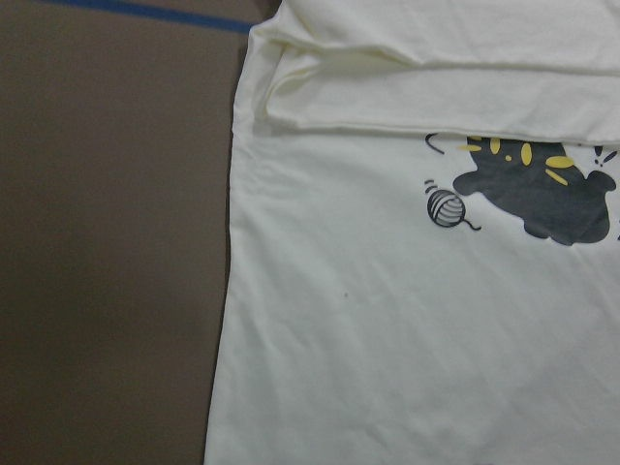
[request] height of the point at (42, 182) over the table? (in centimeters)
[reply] ~0.0cm
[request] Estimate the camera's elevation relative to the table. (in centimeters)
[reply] ~27.1cm
